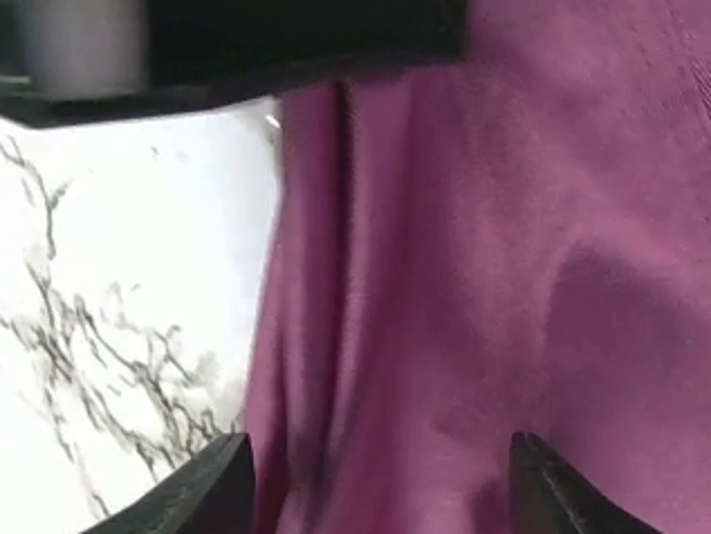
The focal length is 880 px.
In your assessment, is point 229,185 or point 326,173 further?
point 229,185

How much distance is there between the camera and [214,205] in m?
0.190

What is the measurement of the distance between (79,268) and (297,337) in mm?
70

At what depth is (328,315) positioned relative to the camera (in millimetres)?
168

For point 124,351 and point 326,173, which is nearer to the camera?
point 326,173

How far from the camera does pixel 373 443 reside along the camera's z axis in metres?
0.173

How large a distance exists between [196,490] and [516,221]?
0.257 ft

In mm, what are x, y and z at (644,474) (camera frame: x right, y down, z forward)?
(54, 39, 160)

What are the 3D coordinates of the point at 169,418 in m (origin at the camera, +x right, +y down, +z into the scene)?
(-0.043, 0.036, 0.208)

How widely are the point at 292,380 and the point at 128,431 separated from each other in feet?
0.213

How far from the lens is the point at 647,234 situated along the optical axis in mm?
152

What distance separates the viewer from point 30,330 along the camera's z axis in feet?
0.726

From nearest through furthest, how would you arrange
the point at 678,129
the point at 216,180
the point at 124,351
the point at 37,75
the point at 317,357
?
1. the point at 37,75
2. the point at 678,129
3. the point at 317,357
4. the point at 216,180
5. the point at 124,351

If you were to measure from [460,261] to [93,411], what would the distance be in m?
0.105

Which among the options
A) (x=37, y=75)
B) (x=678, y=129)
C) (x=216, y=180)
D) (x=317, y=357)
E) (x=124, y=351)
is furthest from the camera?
(x=124, y=351)

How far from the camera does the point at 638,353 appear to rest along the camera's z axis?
0.513ft

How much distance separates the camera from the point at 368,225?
16.5 cm

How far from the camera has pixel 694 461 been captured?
15.5 cm

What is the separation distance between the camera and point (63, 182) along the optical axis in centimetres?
20.7

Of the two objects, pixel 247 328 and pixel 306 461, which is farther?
pixel 247 328

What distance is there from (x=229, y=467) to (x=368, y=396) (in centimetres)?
4.9

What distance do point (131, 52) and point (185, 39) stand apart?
0.65 inches

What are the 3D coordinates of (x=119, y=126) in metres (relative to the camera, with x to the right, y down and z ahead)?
(-0.051, -0.030, 0.197)
